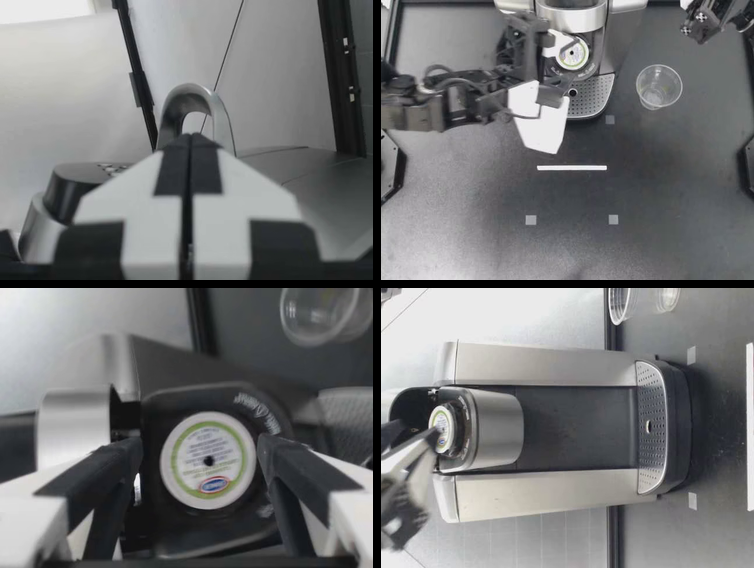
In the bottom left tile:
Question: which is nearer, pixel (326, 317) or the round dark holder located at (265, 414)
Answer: the round dark holder located at (265, 414)

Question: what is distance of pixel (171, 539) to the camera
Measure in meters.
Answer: 0.209 meters

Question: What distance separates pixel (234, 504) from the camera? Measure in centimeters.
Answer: 20.2 centimeters

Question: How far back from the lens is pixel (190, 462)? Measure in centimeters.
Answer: 20.2 centimeters

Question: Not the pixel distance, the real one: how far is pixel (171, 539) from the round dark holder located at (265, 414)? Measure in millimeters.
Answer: 89 millimeters

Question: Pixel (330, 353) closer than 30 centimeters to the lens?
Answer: no

